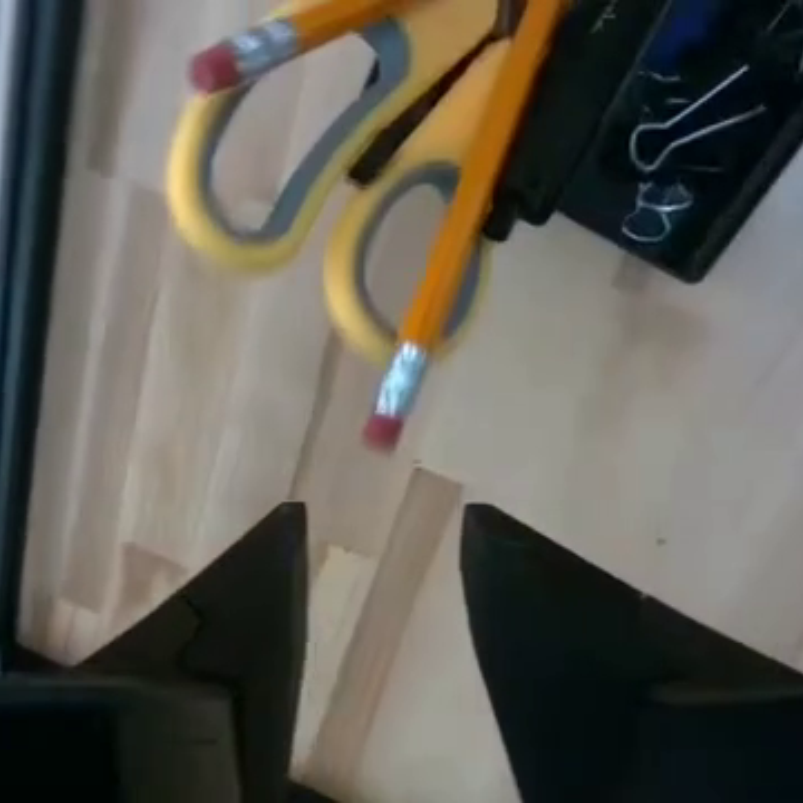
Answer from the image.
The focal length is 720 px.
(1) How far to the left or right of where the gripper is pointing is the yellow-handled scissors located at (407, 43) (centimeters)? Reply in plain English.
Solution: Roughly 0.8 cm to the right for the yellow-handled scissors located at (407, 43).
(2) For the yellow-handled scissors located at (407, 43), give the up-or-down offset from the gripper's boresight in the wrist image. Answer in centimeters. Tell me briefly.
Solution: Roughly 7.6 cm up.
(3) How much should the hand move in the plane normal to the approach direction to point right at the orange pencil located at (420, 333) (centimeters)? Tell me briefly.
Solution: 1.0 cm to the right and 2.0 cm up, roughly.
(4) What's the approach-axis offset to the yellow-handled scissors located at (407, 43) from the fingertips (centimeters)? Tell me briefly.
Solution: 7.5 cm more.
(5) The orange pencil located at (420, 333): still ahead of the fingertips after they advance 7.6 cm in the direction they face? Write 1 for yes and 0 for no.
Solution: 0
